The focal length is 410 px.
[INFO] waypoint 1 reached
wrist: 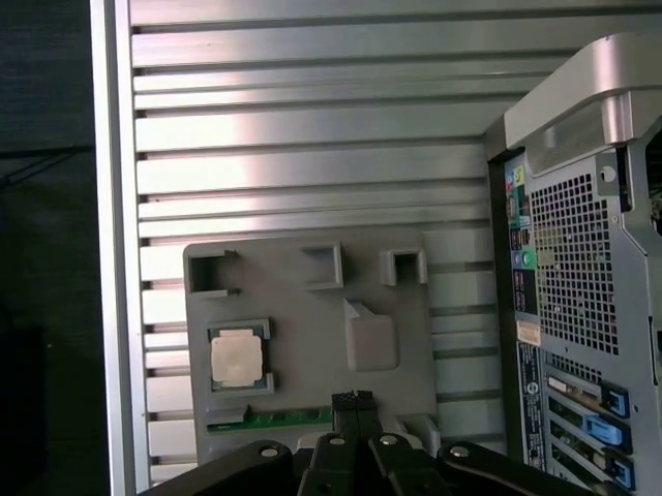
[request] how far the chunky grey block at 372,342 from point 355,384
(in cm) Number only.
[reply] 15.4
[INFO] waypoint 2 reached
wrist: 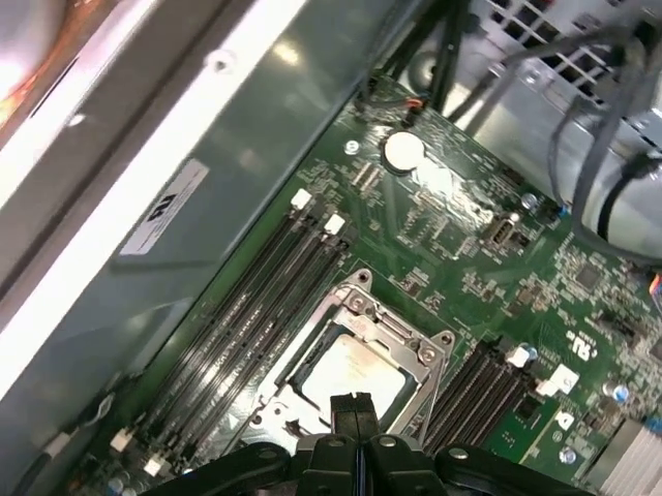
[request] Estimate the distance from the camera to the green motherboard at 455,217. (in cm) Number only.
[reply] 22.1
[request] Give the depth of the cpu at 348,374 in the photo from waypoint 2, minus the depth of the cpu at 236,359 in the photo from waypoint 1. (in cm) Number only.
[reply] -14.2
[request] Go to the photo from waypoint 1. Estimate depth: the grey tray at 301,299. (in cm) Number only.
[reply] 37.0
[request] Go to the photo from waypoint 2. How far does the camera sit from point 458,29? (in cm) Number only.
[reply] 22.7
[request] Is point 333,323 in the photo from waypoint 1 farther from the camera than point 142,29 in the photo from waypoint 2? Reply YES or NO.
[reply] YES
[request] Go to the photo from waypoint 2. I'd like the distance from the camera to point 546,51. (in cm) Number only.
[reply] 21.6
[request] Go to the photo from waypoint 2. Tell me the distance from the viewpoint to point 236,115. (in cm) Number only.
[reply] 10.9
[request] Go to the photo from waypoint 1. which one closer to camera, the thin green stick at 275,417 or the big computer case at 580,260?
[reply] big computer case
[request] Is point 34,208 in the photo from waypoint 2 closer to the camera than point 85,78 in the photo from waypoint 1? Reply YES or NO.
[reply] YES
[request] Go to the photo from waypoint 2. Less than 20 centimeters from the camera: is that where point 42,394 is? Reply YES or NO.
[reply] YES
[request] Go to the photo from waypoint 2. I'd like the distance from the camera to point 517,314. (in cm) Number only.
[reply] 22.1
